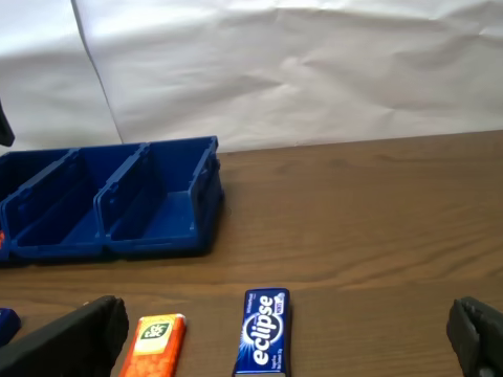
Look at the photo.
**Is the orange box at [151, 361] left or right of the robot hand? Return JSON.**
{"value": "left"}

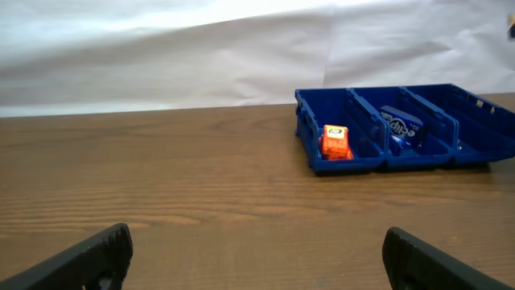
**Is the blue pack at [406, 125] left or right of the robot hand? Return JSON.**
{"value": "right"}

